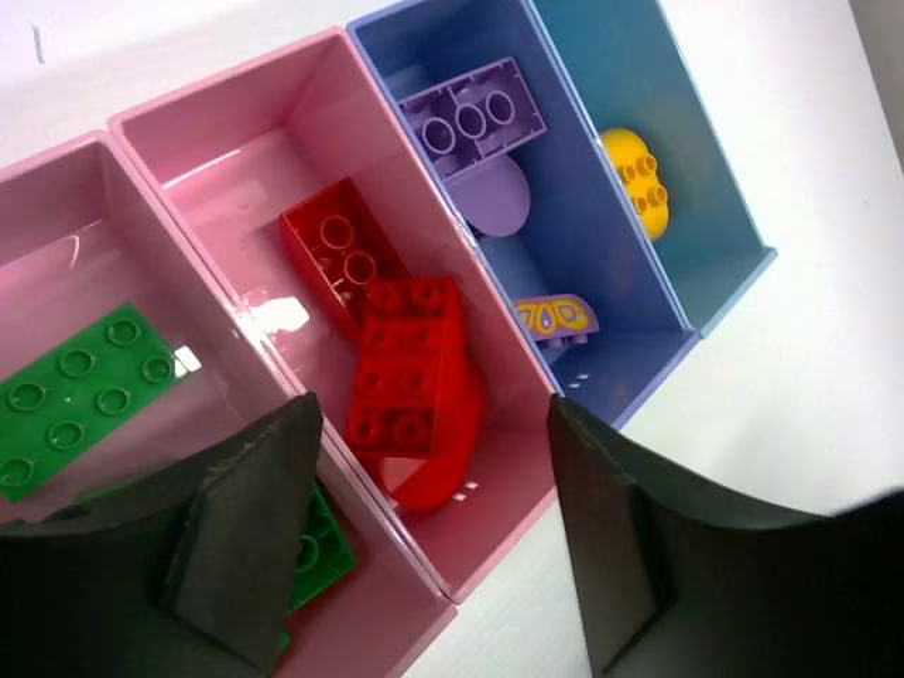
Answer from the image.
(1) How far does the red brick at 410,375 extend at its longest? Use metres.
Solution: 0.061 metres
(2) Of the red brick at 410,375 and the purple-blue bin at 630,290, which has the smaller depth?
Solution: the red brick
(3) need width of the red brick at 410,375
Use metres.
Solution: 0.039 metres
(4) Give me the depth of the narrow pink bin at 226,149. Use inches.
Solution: 8.1 inches
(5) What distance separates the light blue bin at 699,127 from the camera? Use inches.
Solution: 10.1 inches
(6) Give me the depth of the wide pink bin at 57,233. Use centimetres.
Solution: 17.6 centimetres
